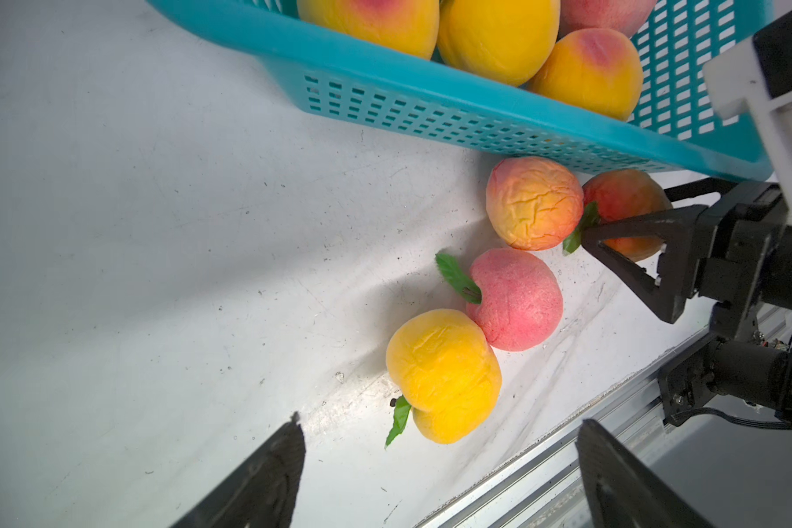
Prompt: If this shot were printed on clear film and looked at from the front, would the round yellow toy peach at (398, 24) appear on the right or left of the pink peach at (518, 312)?
Response: Left

Prompt: If the pink peach at (518, 312) is tapped gently on its right side as the camera sees it, so it shifts a bit, are the round yellow toy peach at (398, 24) and the pink peach at (518, 312) further apart or closer together afterwards?
Response: Closer together

